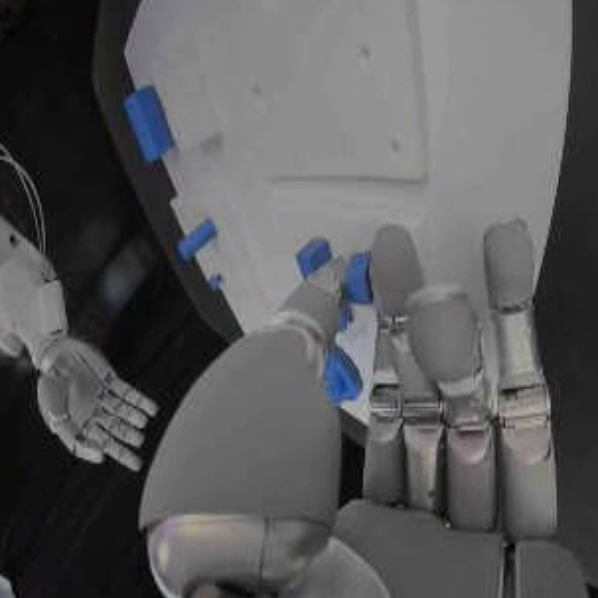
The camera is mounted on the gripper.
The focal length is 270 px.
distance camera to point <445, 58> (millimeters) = 72
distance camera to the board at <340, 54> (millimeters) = 93
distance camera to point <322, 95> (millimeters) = 109
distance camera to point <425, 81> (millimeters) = 82
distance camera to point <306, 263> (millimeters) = 153
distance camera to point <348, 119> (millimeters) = 106
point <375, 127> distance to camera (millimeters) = 99
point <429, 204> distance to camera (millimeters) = 106
